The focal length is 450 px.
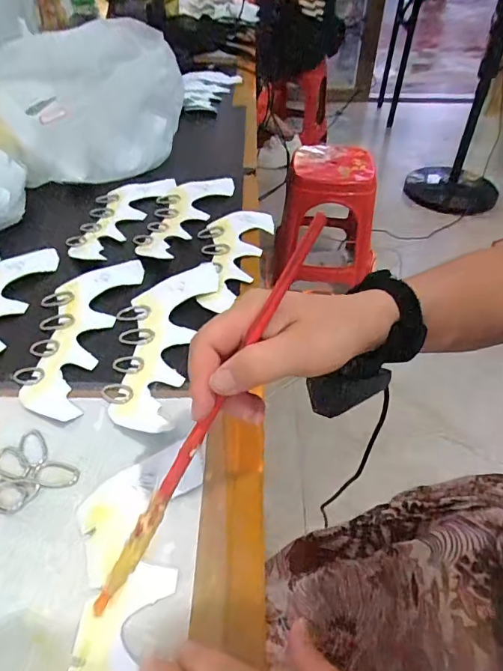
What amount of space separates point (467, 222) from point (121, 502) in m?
2.127

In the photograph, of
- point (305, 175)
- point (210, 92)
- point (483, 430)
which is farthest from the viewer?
point (305, 175)

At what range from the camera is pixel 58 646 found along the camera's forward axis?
0.263 m

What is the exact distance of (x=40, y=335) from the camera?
447 mm

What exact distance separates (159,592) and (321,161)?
148.9cm

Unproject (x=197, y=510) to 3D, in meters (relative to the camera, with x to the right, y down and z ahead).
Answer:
(-0.038, 0.126, 0.325)

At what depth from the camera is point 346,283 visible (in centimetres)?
166.6

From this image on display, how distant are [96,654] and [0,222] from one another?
508 millimetres

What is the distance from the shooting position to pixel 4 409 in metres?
0.381

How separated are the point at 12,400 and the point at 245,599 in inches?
9.86

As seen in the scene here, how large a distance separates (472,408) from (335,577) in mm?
935

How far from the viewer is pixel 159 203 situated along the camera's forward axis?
0.638 metres

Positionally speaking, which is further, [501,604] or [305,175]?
[305,175]

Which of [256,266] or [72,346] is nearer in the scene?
[72,346]

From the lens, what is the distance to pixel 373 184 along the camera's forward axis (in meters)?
1.483

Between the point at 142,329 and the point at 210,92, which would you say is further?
the point at 210,92

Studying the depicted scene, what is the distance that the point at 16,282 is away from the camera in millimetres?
504

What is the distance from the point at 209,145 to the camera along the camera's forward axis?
1.016 metres

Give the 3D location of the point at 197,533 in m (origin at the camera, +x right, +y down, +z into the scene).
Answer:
(-0.037, 0.139, 0.316)

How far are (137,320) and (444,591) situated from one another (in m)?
0.355

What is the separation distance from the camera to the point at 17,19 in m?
0.934

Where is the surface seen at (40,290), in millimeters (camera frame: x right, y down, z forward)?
(-232, -49, 498)

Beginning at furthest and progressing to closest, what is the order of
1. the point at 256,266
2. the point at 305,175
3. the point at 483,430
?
the point at 305,175
the point at 483,430
the point at 256,266
